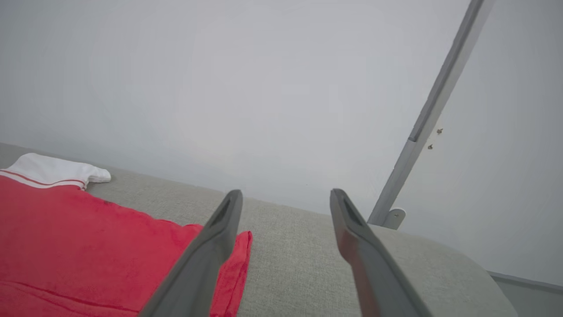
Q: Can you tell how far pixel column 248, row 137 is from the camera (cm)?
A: The depth is 49.2 cm.
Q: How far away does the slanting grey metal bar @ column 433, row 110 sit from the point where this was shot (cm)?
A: That's 42.9 cm.
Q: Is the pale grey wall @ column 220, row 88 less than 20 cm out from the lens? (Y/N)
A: N
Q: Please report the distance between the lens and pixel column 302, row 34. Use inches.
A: 14.8 in from the camera.
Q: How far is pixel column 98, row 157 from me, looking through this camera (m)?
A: 0.568 m, roughly.
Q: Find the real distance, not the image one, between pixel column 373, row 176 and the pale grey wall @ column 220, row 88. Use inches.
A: Looks like 15.2 in.
